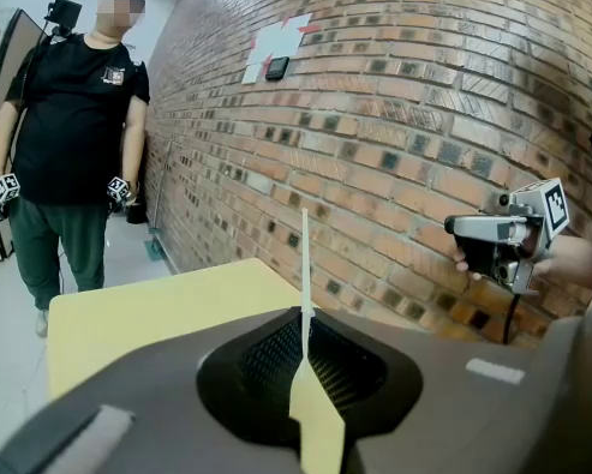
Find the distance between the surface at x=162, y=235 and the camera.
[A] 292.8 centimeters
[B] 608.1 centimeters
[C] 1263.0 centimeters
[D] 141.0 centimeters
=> D
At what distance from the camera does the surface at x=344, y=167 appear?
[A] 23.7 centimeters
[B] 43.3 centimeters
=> B
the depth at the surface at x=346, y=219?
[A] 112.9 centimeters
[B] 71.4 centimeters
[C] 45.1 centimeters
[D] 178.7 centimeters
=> C
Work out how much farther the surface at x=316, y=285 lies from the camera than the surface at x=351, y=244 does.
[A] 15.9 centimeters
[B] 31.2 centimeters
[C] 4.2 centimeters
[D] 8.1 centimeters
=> D
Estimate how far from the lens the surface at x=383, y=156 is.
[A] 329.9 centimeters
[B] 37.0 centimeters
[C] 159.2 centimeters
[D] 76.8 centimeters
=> B
